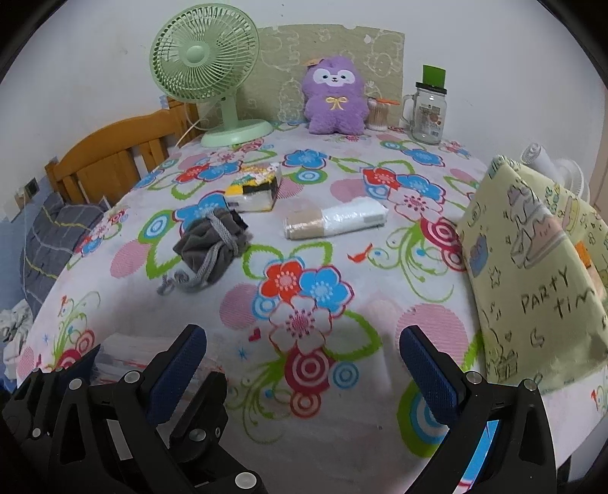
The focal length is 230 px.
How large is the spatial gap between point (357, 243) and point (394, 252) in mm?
33

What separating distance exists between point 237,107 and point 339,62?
0.962 feet

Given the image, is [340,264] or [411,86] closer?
[340,264]

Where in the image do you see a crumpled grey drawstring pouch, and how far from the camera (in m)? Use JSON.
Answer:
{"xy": [213, 243], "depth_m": 0.172}

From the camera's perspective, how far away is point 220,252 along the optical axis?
171mm

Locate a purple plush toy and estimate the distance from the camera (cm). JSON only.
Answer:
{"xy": [336, 101], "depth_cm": 39.5}

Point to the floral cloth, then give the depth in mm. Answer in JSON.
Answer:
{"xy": [298, 279], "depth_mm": 176}

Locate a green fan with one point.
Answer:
[207, 68]

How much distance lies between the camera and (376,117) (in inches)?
17.78

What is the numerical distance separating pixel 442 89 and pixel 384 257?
44.5 cm

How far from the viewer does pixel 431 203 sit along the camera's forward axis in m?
0.24

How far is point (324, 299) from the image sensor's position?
162 millimetres

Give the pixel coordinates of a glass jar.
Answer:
(427, 110)

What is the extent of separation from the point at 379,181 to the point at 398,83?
410mm

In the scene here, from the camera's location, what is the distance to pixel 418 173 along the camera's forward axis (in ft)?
0.99

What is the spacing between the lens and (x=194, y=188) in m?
0.29

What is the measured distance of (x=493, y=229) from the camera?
4.74 inches

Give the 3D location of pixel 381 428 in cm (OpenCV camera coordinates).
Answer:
(4.3, 9.1, 9.8)

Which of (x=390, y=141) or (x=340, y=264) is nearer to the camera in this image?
(x=340, y=264)

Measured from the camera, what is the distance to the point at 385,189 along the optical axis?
265mm

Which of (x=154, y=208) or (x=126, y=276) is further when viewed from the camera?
(x=154, y=208)

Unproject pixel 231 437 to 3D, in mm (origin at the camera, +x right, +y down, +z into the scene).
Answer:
(-39, 98, 98)
